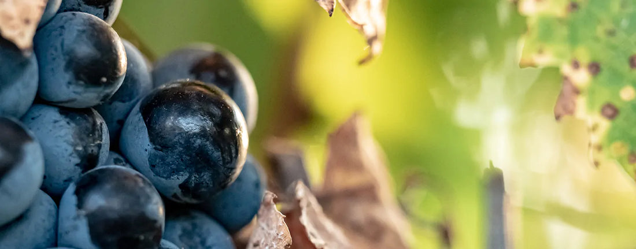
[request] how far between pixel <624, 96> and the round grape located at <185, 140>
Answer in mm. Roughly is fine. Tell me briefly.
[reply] 62 millimetres
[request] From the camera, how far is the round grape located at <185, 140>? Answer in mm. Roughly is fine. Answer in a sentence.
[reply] The depth is 84 millimetres.
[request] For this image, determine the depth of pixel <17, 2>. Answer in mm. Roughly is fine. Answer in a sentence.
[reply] Pixel <17, 2> sits about 72 millimetres away.
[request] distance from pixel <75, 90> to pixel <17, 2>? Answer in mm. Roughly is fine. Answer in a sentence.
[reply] My estimate is 12 millimetres.
